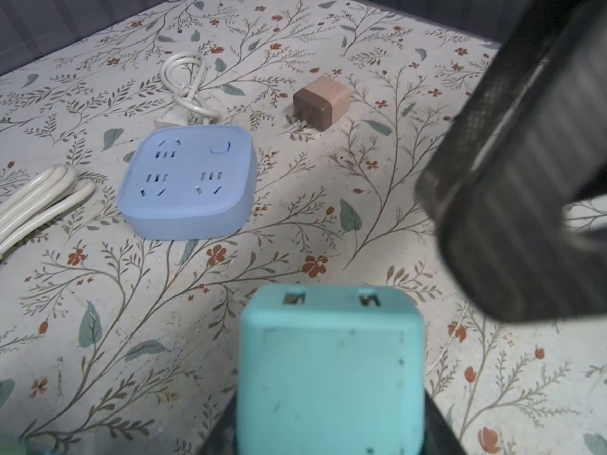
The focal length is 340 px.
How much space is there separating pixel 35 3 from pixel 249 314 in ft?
1.920

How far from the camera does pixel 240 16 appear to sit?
0.490m

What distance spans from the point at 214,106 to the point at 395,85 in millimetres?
201

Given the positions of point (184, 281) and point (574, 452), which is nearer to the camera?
point (574, 452)

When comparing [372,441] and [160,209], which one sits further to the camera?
[160,209]

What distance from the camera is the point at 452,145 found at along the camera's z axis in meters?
0.089

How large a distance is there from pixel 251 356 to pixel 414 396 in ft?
0.113

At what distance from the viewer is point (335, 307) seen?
76 mm

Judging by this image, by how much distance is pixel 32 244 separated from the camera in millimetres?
287

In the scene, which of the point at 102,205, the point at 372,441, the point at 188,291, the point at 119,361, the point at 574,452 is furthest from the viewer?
the point at 102,205

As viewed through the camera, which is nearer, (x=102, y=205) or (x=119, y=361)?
(x=119, y=361)

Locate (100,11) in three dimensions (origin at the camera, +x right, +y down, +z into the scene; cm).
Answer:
(-29.6, -29.8, 51.6)

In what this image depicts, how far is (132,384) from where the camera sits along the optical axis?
222 mm

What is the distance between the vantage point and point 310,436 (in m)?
0.073

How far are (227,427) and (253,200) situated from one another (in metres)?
0.217

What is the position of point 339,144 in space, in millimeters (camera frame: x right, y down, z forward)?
(36, -75, 328)

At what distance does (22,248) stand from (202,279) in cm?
15.0

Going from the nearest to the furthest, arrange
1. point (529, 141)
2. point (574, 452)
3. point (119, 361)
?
point (529, 141)
point (574, 452)
point (119, 361)

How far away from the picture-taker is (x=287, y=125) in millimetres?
349

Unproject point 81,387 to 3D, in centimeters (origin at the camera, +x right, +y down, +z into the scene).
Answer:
(-13.3, 9.0, 22.4)

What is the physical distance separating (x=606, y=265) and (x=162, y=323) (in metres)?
0.247

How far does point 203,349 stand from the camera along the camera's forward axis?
0.230 m

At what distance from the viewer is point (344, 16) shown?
18.63 inches
